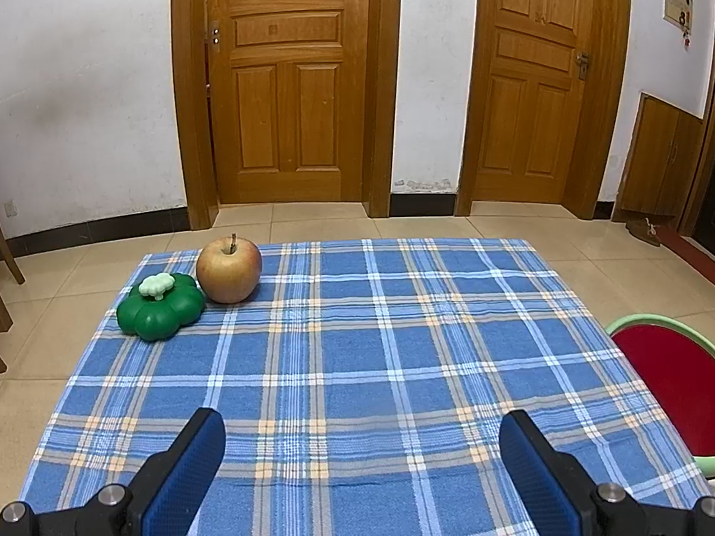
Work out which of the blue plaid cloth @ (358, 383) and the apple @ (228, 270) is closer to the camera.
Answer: The blue plaid cloth.
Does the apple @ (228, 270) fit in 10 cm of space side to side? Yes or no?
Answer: Yes.
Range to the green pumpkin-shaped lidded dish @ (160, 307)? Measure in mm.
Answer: Roughly 339 mm.
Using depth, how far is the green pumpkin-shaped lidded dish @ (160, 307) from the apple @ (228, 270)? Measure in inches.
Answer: Roughly 3.0 in.
